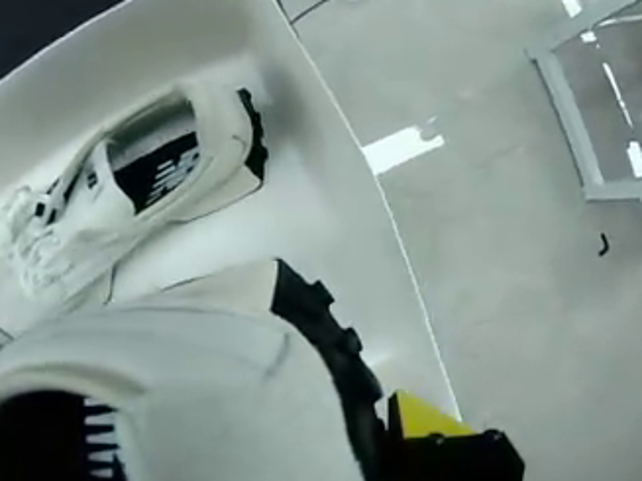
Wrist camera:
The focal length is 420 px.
Query: Say how far point (540, 36) is from point (505, 260). Use millimetres. Leave out the unit.
Result: 794
Query: At what distance from the camera does point (505, 260) appear? Use millimetres. Leave out the unit.
Result: 1184
Query: Compute the norm of the vector from point (252, 387) to point (169, 116). Use millimetres. Leave out the unit.
Result: 253
